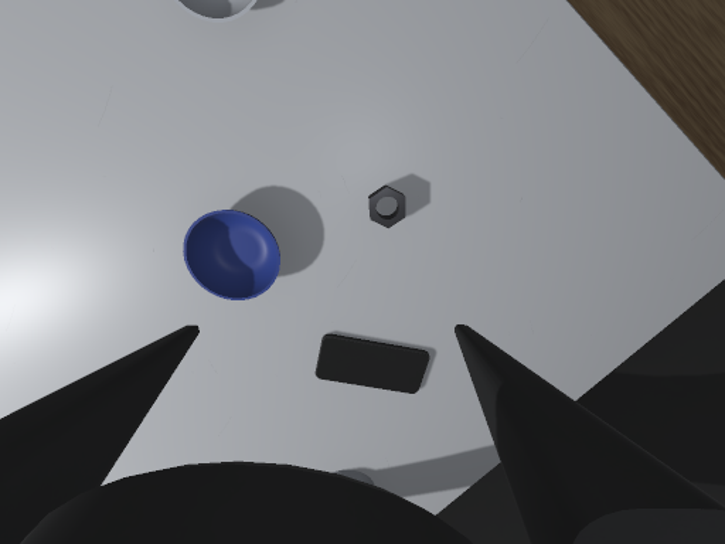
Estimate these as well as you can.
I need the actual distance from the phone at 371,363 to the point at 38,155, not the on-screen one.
About 437 mm.
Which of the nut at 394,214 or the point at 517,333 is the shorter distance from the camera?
The nut at 394,214 is closer to the camera.
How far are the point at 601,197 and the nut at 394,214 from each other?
Close to 234 mm.
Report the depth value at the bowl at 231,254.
Around 402 mm.
